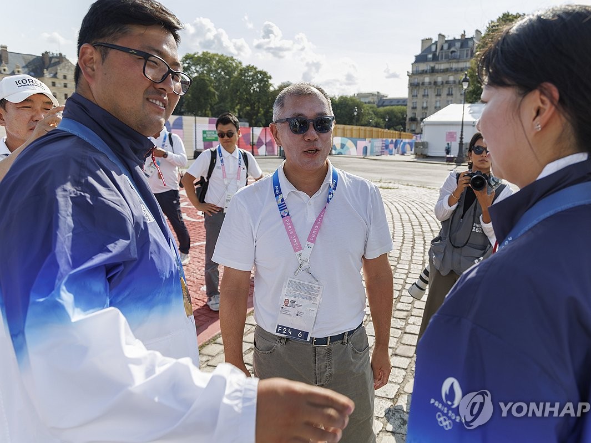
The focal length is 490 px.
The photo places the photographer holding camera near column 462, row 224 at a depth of 1939 millimetres.
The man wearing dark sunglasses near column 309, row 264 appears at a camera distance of 1289 millimetres.
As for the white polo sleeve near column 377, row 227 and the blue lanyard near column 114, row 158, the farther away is the white polo sleeve.
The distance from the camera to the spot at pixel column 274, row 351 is 1310 millimetres.
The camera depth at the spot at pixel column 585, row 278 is 678 millimetres.
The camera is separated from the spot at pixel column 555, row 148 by 751 millimetres.
